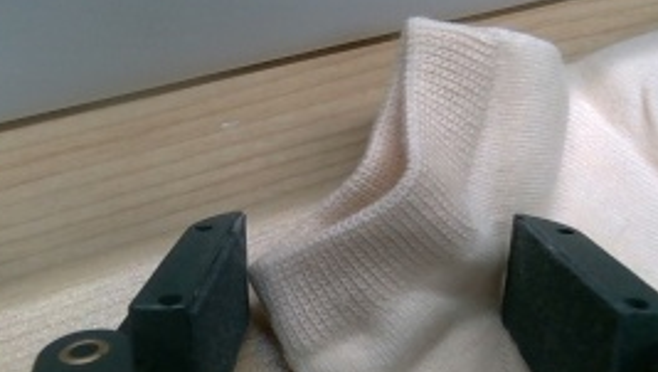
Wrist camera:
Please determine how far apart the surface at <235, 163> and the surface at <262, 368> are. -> ~1.9 inches
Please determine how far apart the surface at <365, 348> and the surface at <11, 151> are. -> ~3.7 inches
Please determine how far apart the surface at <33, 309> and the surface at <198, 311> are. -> ~2.2 inches
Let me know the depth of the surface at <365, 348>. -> ~3.9 inches
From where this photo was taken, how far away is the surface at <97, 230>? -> ~4.5 inches
